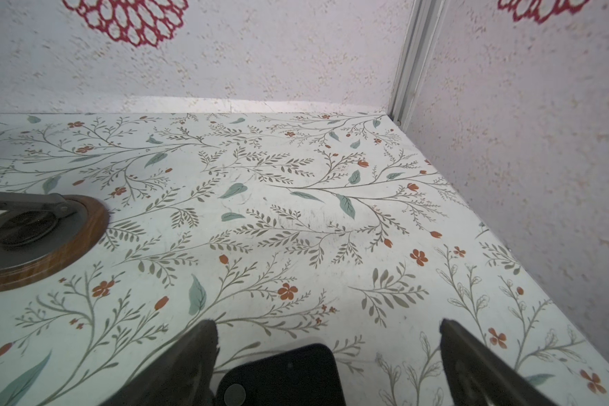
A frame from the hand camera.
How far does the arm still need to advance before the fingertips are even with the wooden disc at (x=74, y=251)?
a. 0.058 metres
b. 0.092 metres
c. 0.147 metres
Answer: b. 0.092 metres
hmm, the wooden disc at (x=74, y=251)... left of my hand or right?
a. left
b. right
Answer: a. left
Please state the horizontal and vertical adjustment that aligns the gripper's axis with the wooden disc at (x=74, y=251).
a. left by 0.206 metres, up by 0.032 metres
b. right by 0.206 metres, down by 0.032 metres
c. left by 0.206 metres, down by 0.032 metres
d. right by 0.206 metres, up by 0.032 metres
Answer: c. left by 0.206 metres, down by 0.032 metres
